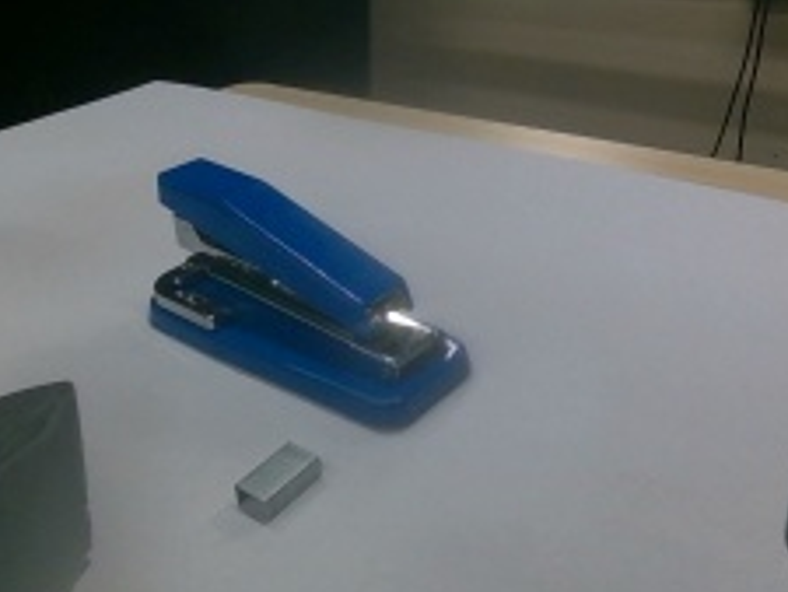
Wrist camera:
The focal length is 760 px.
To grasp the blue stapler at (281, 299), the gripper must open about six centimetres.
